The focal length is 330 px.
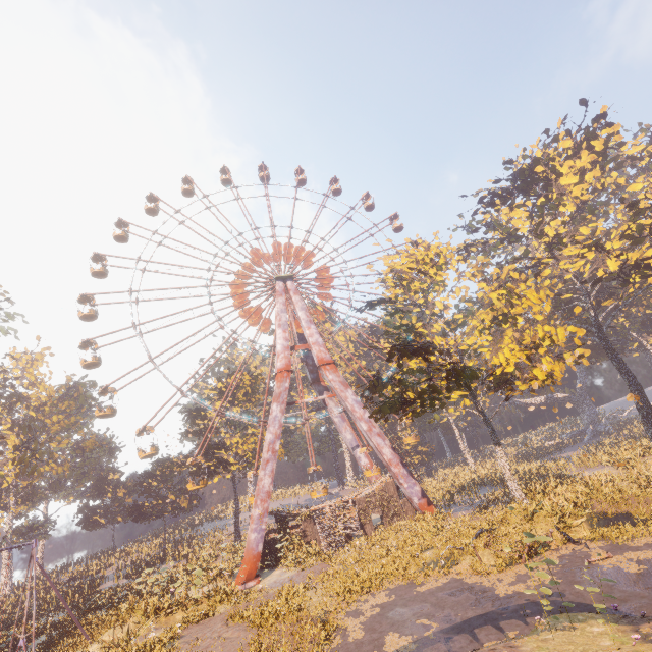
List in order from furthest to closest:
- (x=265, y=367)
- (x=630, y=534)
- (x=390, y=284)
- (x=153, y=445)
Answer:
(x=265, y=367)
(x=153, y=445)
(x=390, y=284)
(x=630, y=534)

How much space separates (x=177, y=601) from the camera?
64.1ft

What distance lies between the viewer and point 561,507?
60.6ft

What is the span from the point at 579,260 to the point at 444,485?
1283 inches

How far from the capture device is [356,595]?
16.2 meters

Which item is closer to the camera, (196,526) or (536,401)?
(196,526)

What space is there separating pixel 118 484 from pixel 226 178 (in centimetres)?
5058

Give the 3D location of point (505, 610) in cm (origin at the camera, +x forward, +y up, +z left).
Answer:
(1170, -1022, -646)

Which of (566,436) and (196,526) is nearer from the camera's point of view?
(196,526)

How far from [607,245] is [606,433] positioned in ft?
124

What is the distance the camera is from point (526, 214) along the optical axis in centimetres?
3388

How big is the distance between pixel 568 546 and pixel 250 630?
15.6 metres

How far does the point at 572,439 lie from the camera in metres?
56.3

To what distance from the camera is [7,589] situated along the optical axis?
3978 centimetres

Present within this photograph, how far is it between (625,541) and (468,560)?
6969 millimetres

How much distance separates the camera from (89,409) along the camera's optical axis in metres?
53.4

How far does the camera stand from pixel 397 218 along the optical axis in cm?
4944

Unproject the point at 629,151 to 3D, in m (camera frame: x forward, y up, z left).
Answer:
(41.50, 22.24, -38.58)

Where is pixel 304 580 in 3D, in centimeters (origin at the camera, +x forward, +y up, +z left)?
(2073, -1617, 139)

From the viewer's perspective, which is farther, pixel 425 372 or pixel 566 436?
pixel 566 436

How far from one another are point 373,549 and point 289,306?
26141 mm

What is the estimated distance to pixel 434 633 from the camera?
452 inches

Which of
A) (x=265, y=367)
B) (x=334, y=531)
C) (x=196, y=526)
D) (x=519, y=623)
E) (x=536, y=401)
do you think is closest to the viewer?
(x=519, y=623)
